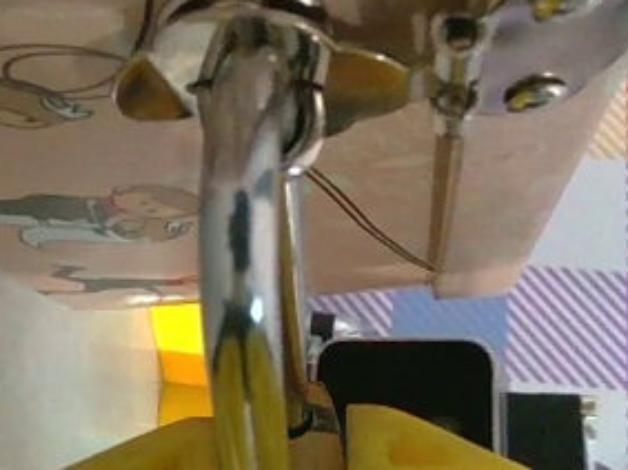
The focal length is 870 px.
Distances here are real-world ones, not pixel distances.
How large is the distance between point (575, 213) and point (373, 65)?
65.1 cm

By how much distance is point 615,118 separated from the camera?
2.302 feet

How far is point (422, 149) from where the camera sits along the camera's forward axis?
10.8 centimetres

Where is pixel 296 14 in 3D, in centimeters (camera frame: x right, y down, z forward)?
(-0.1, -1.8, 7.0)

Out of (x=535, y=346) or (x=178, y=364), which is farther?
(x=535, y=346)

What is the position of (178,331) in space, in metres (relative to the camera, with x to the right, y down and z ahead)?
(-0.049, 0.034, 0.320)

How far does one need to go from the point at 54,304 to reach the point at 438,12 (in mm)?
179

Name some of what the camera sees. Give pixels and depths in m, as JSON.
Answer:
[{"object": "padlock", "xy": [247, 267], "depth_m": 0.062}, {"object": "clasp", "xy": [242, 21], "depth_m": 0.067}]

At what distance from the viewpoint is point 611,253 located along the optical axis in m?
0.688

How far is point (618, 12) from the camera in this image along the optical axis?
0.072 m

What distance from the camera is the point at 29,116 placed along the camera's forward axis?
0.308 ft

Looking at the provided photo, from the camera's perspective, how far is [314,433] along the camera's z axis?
0.088m

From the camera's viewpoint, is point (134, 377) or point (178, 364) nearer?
point (134, 377)

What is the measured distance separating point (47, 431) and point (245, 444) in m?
0.186

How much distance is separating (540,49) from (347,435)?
4.1 cm

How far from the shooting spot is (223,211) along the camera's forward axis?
2.41 inches

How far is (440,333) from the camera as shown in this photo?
2.274 feet
